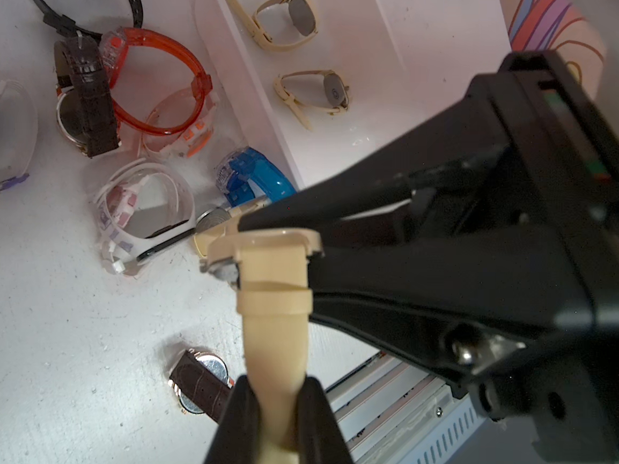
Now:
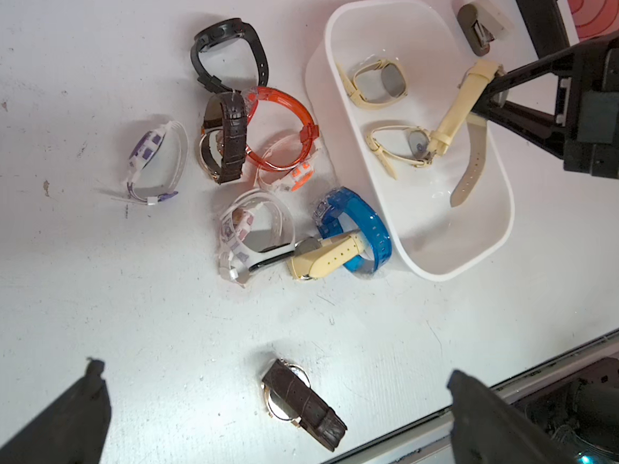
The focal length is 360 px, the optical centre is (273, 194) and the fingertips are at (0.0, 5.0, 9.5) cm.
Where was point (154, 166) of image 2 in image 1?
out of view
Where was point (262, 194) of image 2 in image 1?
[149, 164]
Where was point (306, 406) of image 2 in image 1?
[216, 403]
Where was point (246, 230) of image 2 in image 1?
[128, 213]
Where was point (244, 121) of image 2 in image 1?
[104, 75]
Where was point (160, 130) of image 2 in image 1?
out of view
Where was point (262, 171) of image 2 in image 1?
[147, 136]
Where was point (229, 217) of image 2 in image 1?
[103, 199]
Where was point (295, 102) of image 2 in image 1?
[179, 47]
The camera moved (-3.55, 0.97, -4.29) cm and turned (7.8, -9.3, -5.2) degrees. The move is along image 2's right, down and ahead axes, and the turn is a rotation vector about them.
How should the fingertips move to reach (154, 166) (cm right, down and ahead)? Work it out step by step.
In image 1: out of view, so can't triangulate
Depth by eye ≈ 29.2 cm
Right of the camera ≈ -9.7 cm
Down from the camera ≈ -2.1 cm
From the fingertips = (right, down, depth) − fingertips = (-9.7, -2.1, 29.2) − (0.0, 5.0, 9.5) = (-9.7, -7.1, 19.7) cm
Would closing now pinch that exact spot? no
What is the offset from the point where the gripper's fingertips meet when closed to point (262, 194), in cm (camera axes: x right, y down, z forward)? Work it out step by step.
In image 1: (149, 164)
Lens distortion: small
Corrected for the turn = (149, 164) rotated by (-7.8, 9.3, 5.2) degrees = (213, 205)
Parallax in x = 213 − 262 = -49 px
Pixels from centre = 213 − 273 = -60 px
Depth = (focal length × move right − pixels from centre × move ahead) / parallax = (360 × (-3.55) − (-60) × (-4.29)) / (-49) = (-1278 − 257.4) / (-49) = -1535.4 / (-49) = 31.3 cm
Right of the camera = (x − centre x) × depth / focal length = (262 − 273) × 31.3 / 360 = -1.0 cm
Down from the camera = (y − centre y) × depth / focal length = (194 − 194) × 31.3 / 360 = 0.0 cm
From the fingertips = (right, down, depth) − fingertips = (-1.0, 0.0, 31.3) − (0.0, 5.0, 9.5) = (-1.0, -5.0, 21.8) cm
Would closing now pinch that exact spot? no
